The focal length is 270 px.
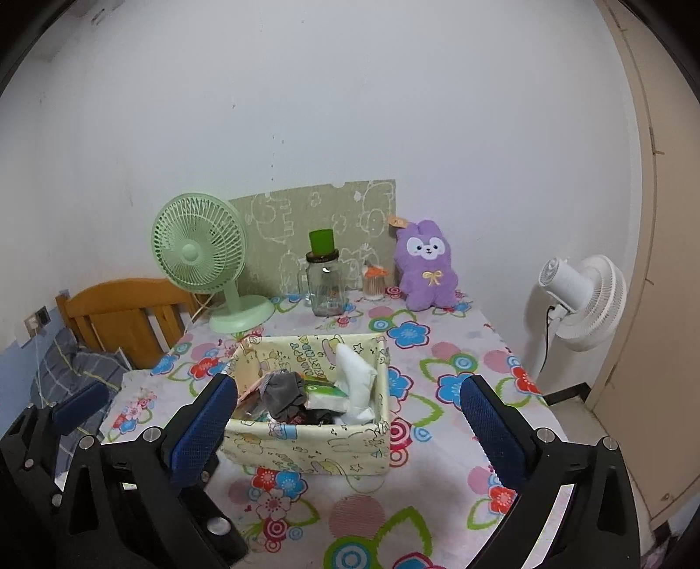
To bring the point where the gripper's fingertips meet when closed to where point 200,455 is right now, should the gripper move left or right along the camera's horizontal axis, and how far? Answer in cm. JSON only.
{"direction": "left", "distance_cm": 5.1}

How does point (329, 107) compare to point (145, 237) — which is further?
point (145, 237)

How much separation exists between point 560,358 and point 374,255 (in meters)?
0.942

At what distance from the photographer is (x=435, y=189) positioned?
61.5 centimetres

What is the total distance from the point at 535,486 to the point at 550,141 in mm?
892

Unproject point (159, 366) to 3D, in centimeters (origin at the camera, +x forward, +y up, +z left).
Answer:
(46.4, -14.2, 40.5)

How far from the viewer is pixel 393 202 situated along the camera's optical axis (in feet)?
2.080

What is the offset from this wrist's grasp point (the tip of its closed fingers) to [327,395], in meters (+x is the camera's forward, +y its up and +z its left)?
(0.169, -0.074, 0.025)

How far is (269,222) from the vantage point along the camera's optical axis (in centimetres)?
65.7

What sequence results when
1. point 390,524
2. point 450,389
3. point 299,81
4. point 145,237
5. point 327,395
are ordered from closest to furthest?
1. point 390,524
2. point 327,395
3. point 450,389
4. point 299,81
5. point 145,237

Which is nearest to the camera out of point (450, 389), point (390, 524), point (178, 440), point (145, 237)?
point (178, 440)

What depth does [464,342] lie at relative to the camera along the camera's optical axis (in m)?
0.459

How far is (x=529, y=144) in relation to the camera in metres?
0.537

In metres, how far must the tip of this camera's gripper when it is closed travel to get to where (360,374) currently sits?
0.171

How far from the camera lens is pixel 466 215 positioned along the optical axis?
25.19 inches

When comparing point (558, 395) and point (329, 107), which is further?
point (558, 395)

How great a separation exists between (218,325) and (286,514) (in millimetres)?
473

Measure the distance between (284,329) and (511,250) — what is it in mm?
656

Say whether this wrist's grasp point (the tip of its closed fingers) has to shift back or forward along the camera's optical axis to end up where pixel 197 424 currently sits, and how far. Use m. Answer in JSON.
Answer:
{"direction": "back", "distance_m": 0.056}

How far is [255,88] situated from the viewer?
495mm

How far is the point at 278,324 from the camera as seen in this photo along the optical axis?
591mm

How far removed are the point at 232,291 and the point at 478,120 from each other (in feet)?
2.509

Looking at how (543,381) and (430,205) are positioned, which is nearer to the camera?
(430,205)

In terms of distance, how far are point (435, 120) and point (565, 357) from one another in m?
1.076

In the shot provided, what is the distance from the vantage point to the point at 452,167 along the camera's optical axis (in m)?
0.588

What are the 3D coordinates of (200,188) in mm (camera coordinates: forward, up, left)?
(607, 300, 399)

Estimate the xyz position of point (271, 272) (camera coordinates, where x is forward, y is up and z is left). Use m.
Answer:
(0.714, 0.076, 0.207)
